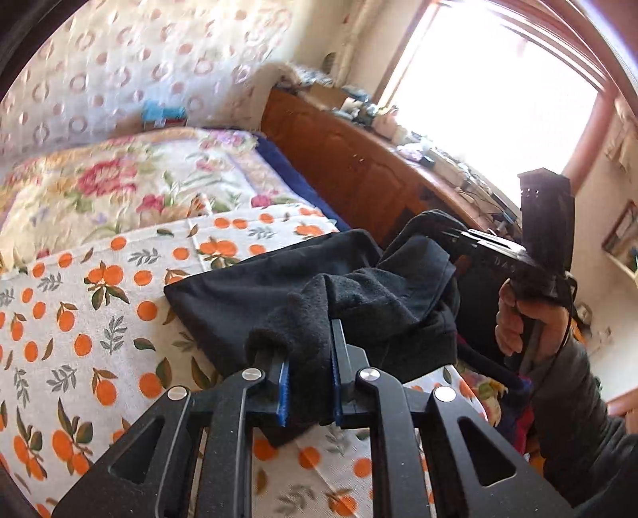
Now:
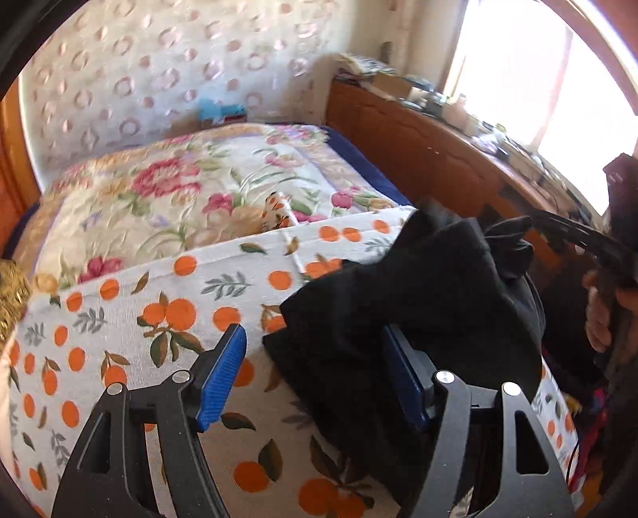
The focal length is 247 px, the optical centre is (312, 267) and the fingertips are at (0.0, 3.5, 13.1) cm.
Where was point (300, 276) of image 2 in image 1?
[195, 251]
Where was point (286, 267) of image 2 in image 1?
[186, 245]
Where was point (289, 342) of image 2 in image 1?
[180, 292]
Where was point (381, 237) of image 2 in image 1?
[264, 226]
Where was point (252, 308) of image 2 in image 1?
[160, 271]
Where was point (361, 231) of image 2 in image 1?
[248, 221]
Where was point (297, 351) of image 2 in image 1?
[185, 298]
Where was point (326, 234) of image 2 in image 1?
[220, 223]
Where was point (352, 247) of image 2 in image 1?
[238, 233]
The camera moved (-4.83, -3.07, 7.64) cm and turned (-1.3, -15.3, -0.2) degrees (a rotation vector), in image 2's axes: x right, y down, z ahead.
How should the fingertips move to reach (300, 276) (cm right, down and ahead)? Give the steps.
In image 1: (195, 251)
Lens distortion: too large to triangulate
Depth ≈ 19.7 cm
Right of the camera = (x − centre x) × depth / focal length = (300 − 312) × 19.7 / 247 = -1.0 cm
Down from the camera = (y − centre y) × depth / focal length = (276 − 267) × 19.7 / 247 = 0.7 cm
From the fingertips = (right, down, depth) − fingertips = (-1.0, 0.7, 19.7) − (0.0, 3.5, 13.1) = (-1.0, -2.8, 6.6) cm
If I closed now, would that point be between the fingertips? no
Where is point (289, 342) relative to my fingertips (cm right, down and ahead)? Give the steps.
In image 1: (180, 292)
Lens distortion: large, but it mostly cancels out here
Without the rotation = (180, 292) rotated by (1.3, 15.3, 0.2) degrees = (256, 284)
Parallax in y = 284 − 342 = -58 px
Pixels from centre = 284 − 267 = 17 px
Depth = (focal length × move down − pixels from centre × move ahead) / parallax = (247 × (-3.07) − 17 × 7.64) / (-58) = (-758.29 − 129.88) / (-58) = -888.17 / (-58) = 15.3 cm
Right of the camera ≈ -1.5 cm
Down from the camera ≈ 4.8 cm
From the fingertips = (right, down, depth) − fingertips = (-1.5, 4.8, 15.3) − (0.0, 3.5, 13.1) = (-1.5, 1.3, 2.2) cm
If I closed now, would that point be between the fingertips? no
